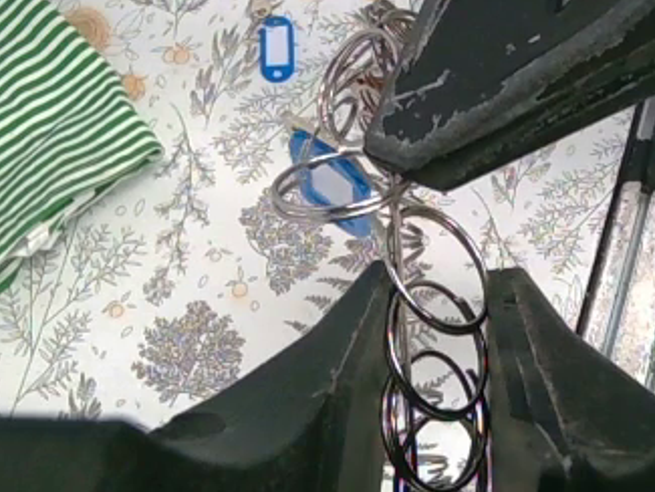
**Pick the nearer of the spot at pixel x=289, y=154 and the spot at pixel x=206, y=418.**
The spot at pixel x=206, y=418

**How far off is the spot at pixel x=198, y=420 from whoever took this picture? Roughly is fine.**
Roughly 8 cm

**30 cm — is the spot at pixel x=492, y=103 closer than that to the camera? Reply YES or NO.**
YES

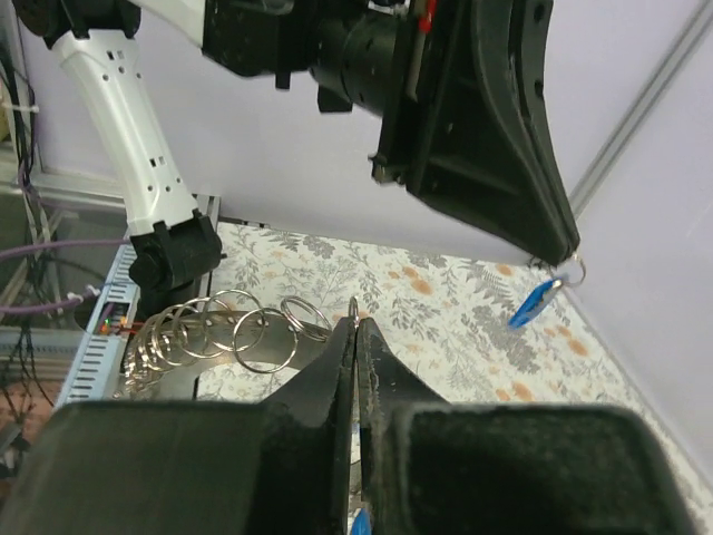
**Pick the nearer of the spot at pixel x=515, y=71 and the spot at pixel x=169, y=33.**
The spot at pixel x=515, y=71

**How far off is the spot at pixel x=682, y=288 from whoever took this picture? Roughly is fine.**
Roughly 71 cm

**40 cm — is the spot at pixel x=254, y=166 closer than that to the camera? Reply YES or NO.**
NO

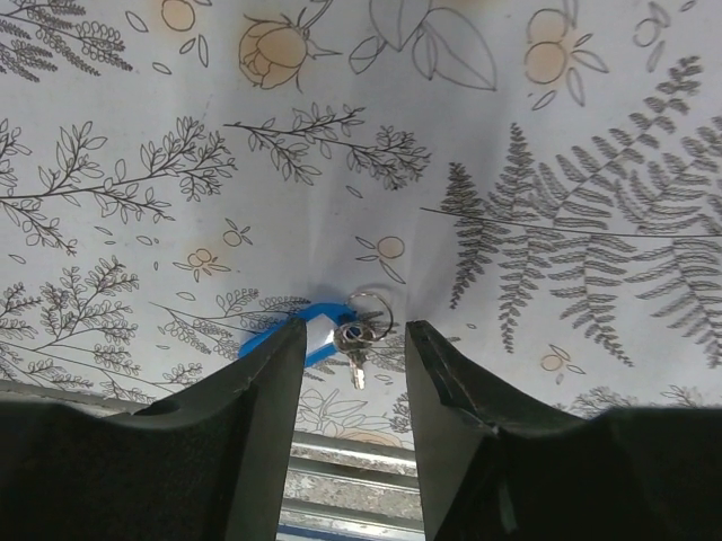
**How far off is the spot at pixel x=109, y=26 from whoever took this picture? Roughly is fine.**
Roughly 12 cm

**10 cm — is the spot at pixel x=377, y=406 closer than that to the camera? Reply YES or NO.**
NO

